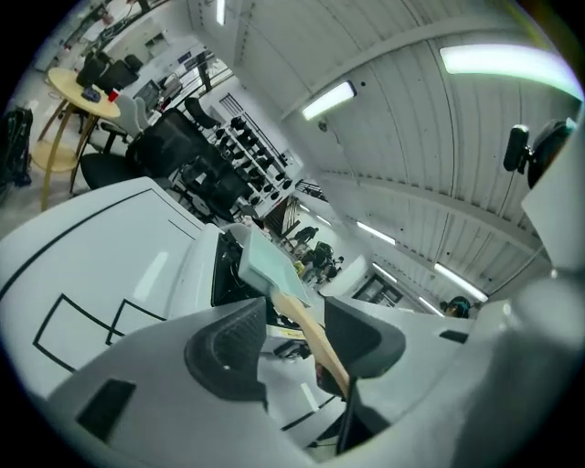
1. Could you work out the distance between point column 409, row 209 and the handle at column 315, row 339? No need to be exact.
297 centimeters
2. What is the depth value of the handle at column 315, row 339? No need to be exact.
11 centimeters
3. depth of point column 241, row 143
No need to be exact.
238 centimeters
